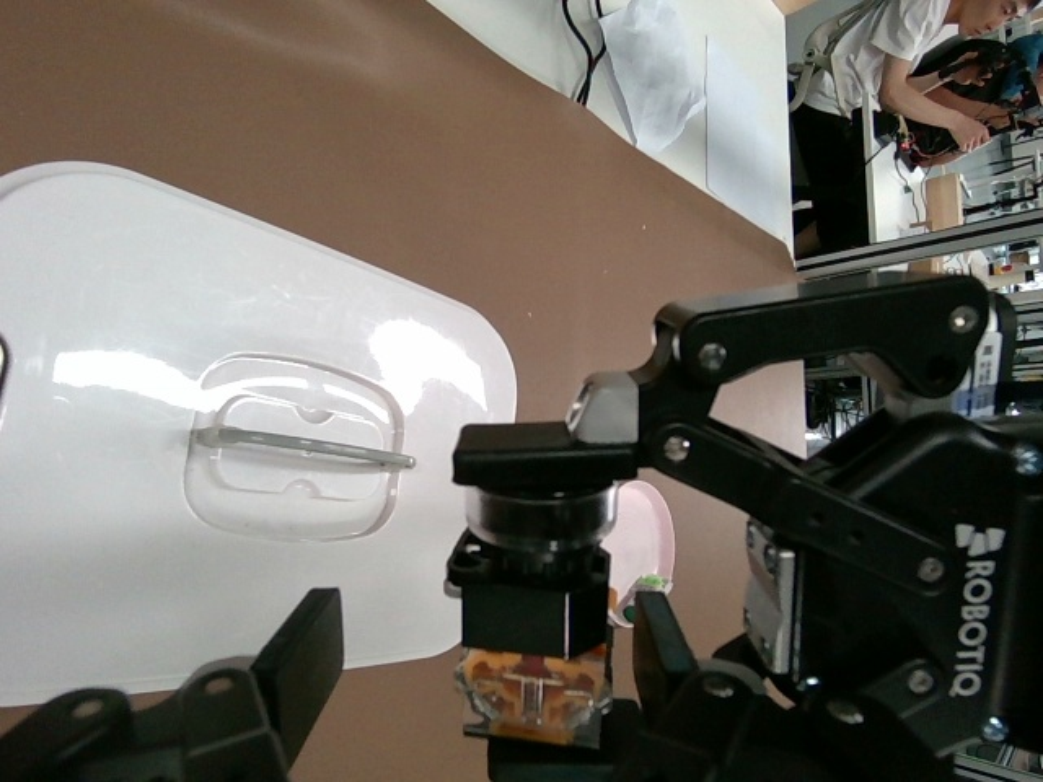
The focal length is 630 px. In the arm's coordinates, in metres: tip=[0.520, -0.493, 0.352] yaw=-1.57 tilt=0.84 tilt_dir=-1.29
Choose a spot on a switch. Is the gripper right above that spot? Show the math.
Switch: at (530, 626)
Where the gripper would land: (486, 636)
Error right in the image: about -0.018 m (measured parallel to the ground, though from here the point appears right of the landing spot)
Error up in the image: about 0.011 m
Image right, in the arm's axes = (cos(yaw), sin(yaw)) = (cos(-1.57), sin(-1.57)) = (0.001, -1.000)
Image up, in the arm's axes = (-sin(yaw), cos(yaw)) = (1.000, 0.001)
Move = error right * image right + error up * image up = -0.018 * (0.001, -1.000) + 0.011 * (1.000, 0.001) = (0.011, 0.018) m
New position = tip + move = (0.520, -0.493) + (0.011, 0.018) = (0.531, -0.475) m
Distance to move = sqrt(0.011^2 + 0.018^2) = 0.021 m
Lined up (within 0.02 m)? 0.021 >= 0.02, so no
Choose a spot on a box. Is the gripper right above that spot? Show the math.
Box: at (196, 375)
Where the gripper would land: (486, 636)
Error right in the image: about -0.007 m
Error up in the image: about 0.092 m
Image right, in the arm's axes = (cos(yaw), sin(yaw)) = (cos(-1.57), sin(-1.57)) = (0.001, -1.000)
Image up, in the arm's axes = (-sin(yaw), cos(yaw)) = (1.000, 0.001)
Move = error right * image right + error up * image up = -0.007 * (0.001, -1.000) + 0.092 * (1.000, 0.001) = (0.092, 0.007) m
New position = tip + move = (0.520, -0.493) + (0.092, 0.007) = (0.612, -0.486) m
Distance to move = sqrt(0.092^2 + 0.007^2) = 0.092 m
Lined up (within 0.02 m)? 0.092 >= 0.02, so no
